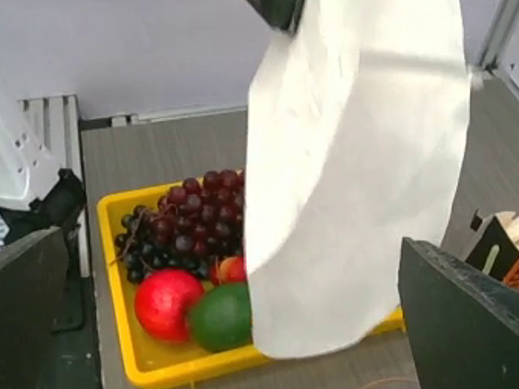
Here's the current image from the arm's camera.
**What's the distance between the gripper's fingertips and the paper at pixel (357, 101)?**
1.9 in in a straight line.

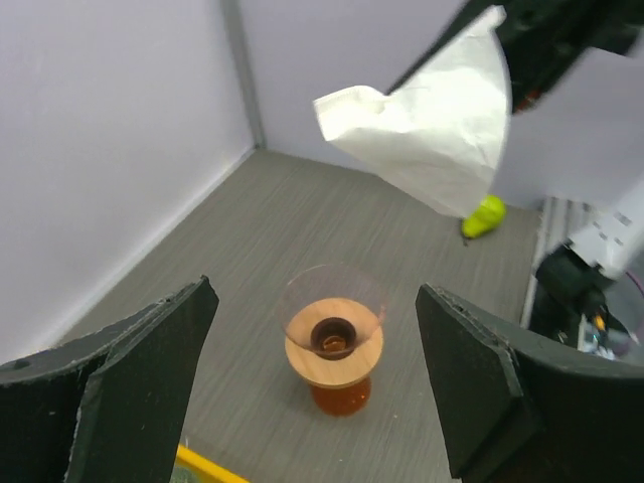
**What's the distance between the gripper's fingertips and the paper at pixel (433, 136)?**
4.0 in in a straight line.

